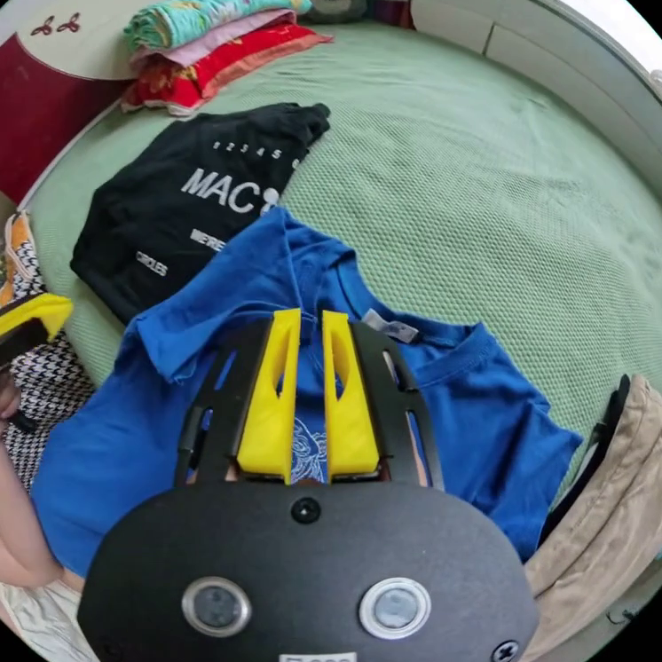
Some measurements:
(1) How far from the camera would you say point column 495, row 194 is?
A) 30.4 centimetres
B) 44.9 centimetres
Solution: A)
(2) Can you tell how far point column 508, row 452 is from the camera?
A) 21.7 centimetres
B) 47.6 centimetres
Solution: A)
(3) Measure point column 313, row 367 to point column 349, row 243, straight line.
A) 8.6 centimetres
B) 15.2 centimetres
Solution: B)
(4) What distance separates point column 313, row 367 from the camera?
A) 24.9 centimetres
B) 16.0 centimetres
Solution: A)
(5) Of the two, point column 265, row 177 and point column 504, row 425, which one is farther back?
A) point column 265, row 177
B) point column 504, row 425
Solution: A)
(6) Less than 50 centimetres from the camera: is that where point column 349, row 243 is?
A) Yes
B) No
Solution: A)
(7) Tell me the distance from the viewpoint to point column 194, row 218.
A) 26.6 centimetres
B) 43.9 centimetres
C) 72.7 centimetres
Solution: A)
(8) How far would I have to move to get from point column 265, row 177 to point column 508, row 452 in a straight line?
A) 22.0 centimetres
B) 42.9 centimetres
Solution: B)
